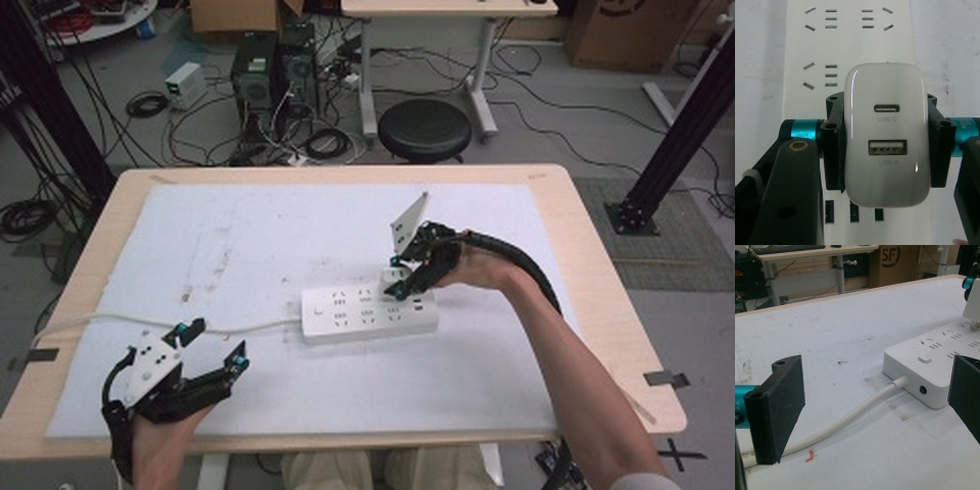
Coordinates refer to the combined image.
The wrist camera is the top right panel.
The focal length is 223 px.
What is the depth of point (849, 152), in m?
0.091
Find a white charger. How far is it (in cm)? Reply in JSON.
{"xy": [887, 134], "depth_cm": 9.0}
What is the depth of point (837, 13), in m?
0.153
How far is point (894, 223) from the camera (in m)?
0.125
